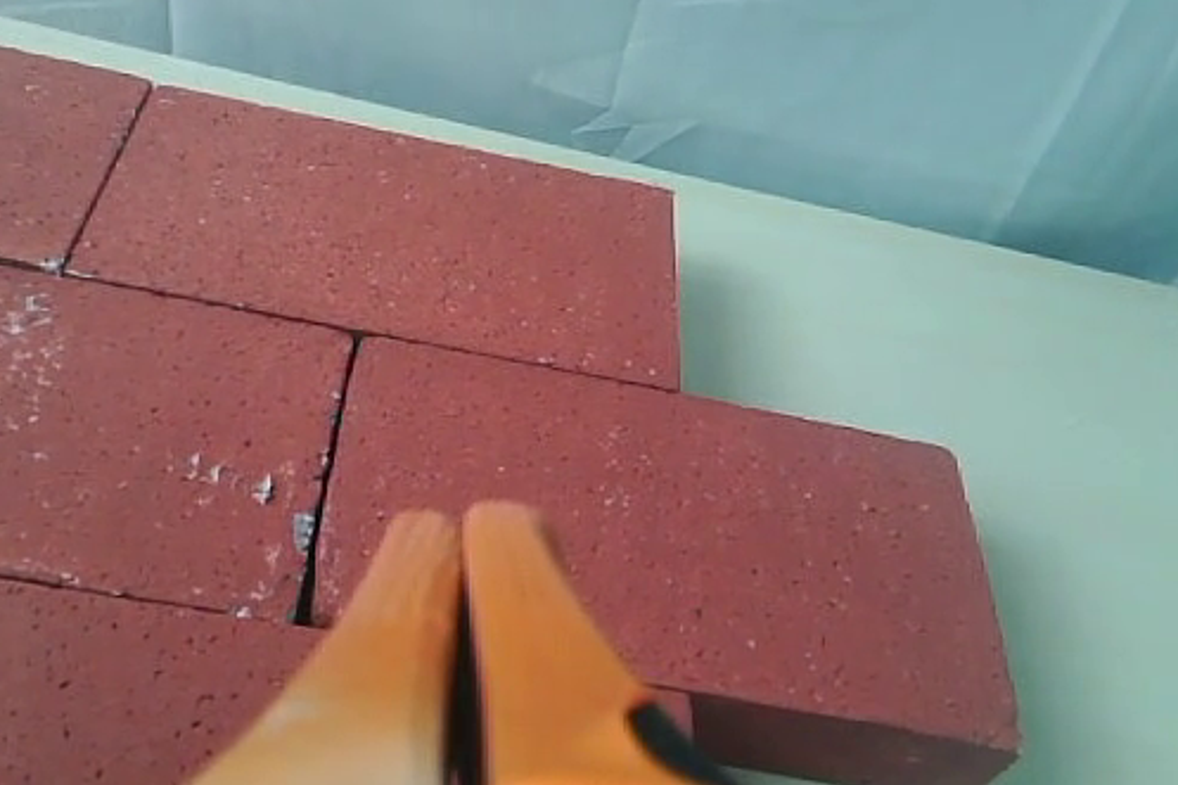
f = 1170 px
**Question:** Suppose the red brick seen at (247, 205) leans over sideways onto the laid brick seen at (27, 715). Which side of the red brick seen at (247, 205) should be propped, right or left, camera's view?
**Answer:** left

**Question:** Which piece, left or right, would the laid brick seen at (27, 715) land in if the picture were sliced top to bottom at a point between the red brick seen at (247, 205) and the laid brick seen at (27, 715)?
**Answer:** left

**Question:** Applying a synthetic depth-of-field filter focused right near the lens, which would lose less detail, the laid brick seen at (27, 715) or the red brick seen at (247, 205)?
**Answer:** the laid brick

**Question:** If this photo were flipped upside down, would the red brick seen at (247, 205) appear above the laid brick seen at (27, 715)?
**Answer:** no

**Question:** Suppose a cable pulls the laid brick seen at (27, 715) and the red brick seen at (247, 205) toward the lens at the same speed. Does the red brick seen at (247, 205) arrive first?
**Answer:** no

